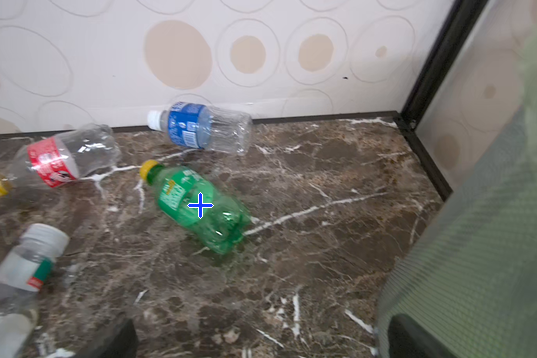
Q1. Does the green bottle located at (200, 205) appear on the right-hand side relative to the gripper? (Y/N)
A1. N

